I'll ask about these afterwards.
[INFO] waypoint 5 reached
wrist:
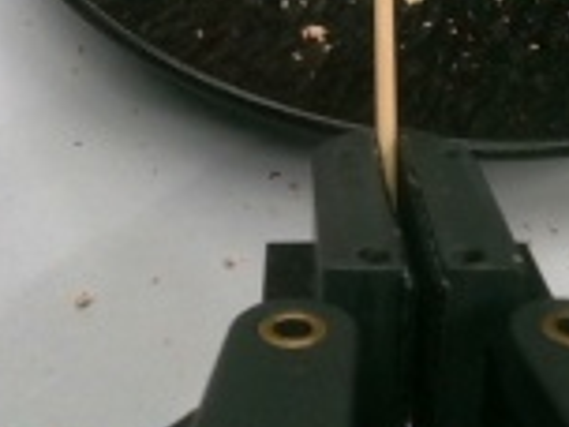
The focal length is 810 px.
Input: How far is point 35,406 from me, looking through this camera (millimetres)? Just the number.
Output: 135
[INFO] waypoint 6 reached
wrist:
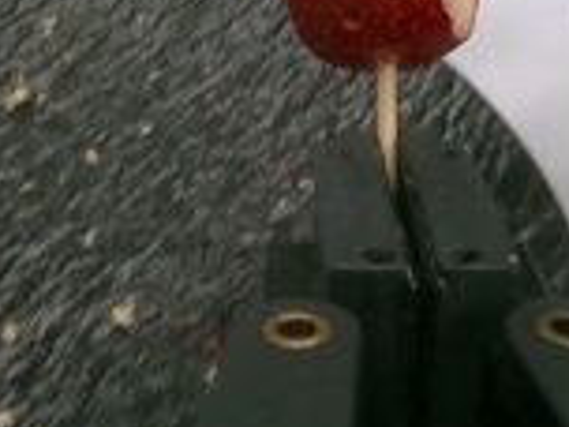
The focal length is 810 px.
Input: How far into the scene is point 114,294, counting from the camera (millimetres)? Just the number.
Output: 174
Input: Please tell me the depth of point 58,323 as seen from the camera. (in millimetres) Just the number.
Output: 167
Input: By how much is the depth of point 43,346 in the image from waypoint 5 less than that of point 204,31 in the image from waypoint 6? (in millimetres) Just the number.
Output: 82
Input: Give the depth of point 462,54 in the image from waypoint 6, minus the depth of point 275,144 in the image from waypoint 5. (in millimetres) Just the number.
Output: 96
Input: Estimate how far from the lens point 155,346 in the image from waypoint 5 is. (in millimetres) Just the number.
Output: 143
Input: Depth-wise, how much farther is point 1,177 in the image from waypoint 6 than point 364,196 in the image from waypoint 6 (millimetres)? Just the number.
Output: 101
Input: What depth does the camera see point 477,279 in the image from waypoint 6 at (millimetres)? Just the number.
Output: 73
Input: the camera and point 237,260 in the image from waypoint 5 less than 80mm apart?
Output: nope
